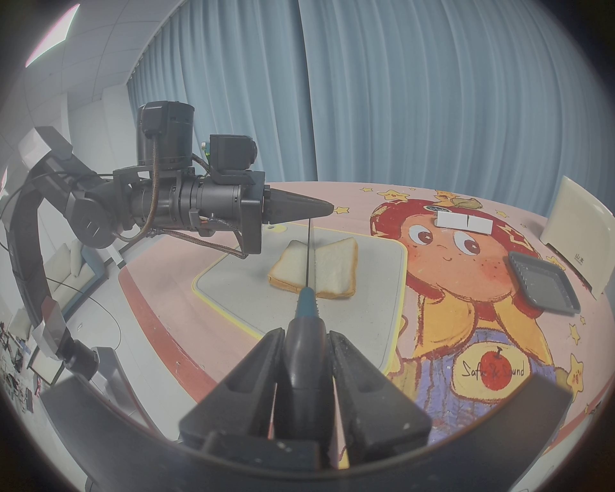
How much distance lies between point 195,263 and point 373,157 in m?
1.011

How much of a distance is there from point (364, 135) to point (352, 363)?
1038 mm

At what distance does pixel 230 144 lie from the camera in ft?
0.386

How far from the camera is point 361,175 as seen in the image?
0.932 meters

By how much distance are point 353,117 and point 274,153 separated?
57.1 cm

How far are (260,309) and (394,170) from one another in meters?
1.000

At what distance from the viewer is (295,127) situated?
0.876 m

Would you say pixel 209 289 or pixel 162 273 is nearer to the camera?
pixel 209 289

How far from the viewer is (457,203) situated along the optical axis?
0.328 metres

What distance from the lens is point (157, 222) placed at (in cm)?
12.6

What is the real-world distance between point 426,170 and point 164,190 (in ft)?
3.519

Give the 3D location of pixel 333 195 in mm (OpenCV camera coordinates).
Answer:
(69, -131, 428)

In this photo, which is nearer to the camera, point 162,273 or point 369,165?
point 162,273

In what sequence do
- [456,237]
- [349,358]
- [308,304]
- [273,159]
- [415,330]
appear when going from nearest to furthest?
[349,358] < [308,304] < [415,330] < [456,237] < [273,159]

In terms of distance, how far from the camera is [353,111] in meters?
0.728

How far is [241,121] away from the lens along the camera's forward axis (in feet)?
3.359

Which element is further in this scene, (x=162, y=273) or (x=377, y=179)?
(x=377, y=179)

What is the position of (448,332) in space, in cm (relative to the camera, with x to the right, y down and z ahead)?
(13.3, 8.3, 11.4)

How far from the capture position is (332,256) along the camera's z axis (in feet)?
0.657

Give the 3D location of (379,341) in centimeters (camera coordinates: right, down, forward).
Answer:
(6.1, 8.3, 12.3)

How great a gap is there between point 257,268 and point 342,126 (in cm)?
93.8

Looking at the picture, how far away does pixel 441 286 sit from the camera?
0.515 ft

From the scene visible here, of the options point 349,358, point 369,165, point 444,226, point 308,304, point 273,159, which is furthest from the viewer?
point 273,159
